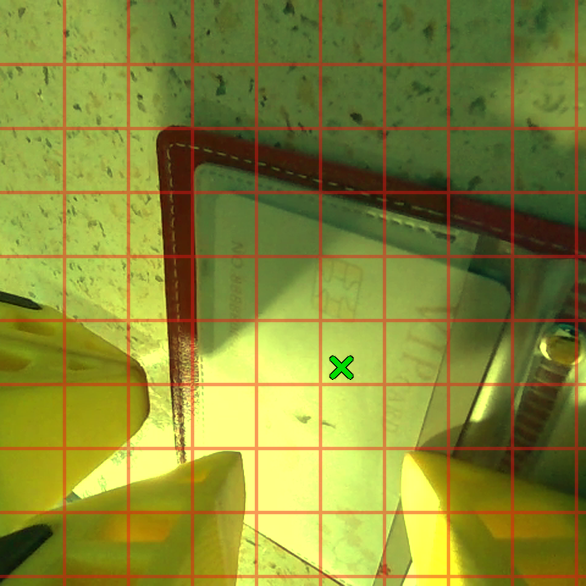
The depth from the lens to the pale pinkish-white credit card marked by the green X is 4 in.
